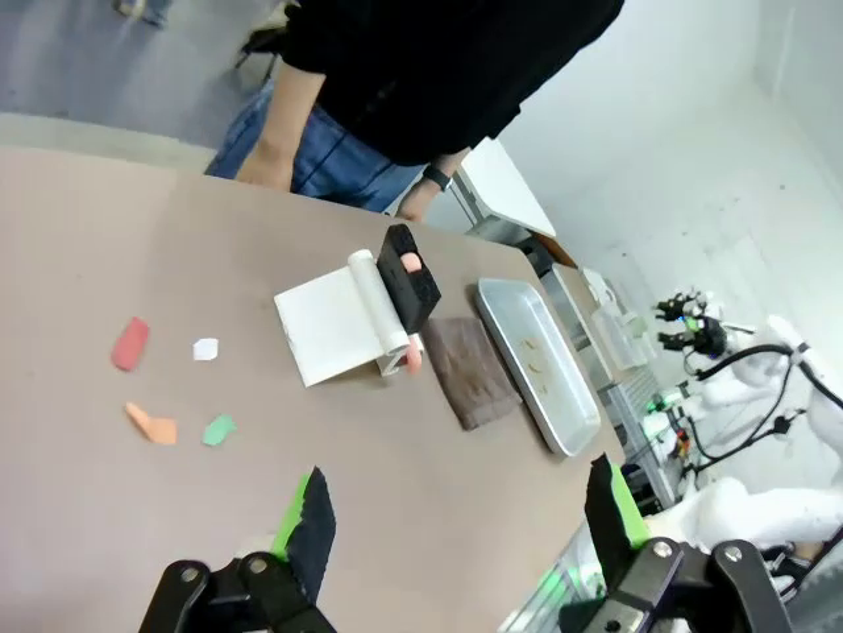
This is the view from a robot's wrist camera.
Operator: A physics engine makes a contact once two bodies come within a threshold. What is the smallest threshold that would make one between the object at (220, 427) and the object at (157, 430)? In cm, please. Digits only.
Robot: 2.4
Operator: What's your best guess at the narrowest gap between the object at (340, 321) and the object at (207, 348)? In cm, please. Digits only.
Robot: 8.3
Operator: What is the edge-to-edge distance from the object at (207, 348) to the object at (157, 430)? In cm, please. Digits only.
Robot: 6.6
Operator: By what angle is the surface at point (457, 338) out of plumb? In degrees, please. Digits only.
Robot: 86
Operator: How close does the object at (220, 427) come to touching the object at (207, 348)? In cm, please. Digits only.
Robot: 5.1
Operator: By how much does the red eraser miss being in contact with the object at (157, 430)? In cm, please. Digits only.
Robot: 2.8
